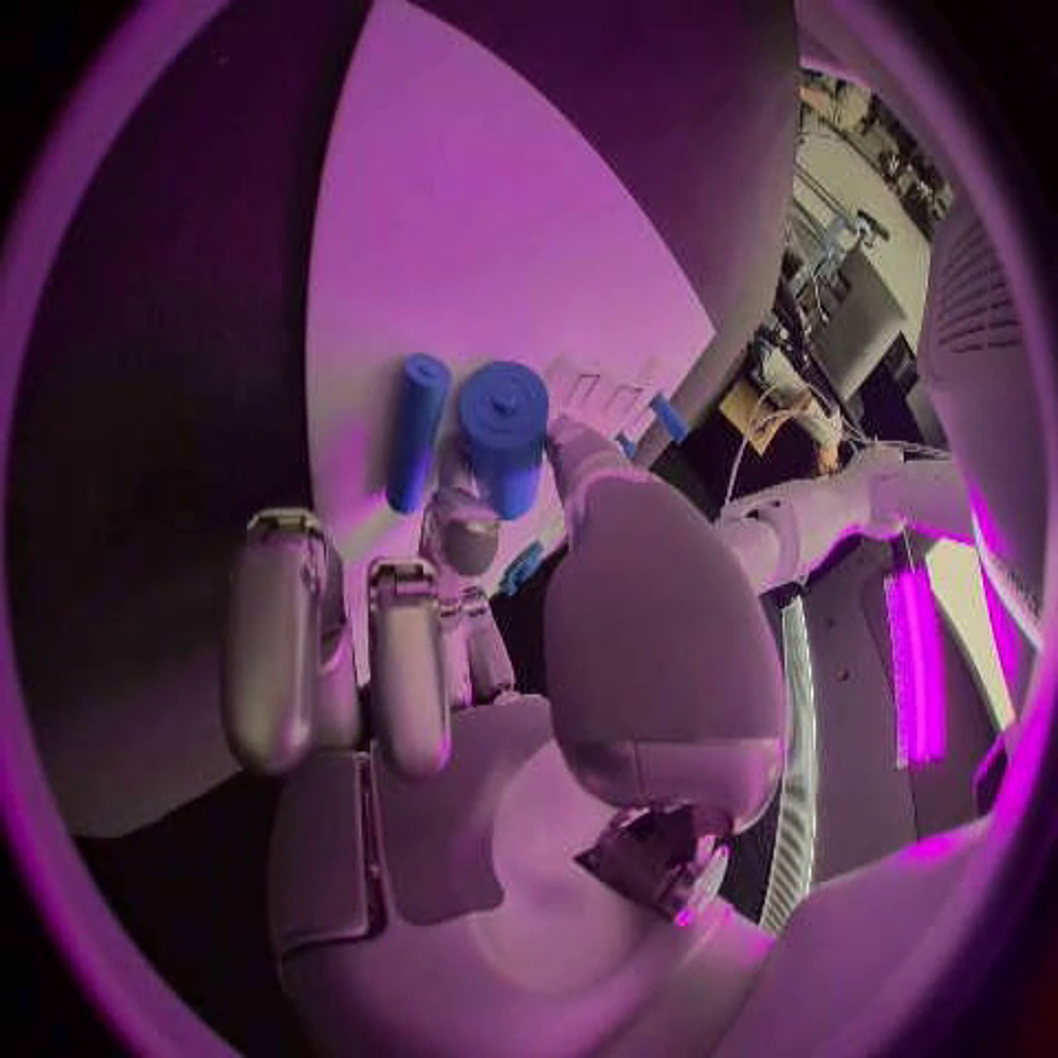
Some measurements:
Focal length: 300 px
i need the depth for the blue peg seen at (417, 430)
~8.6 cm
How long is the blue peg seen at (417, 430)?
~4.7 cm
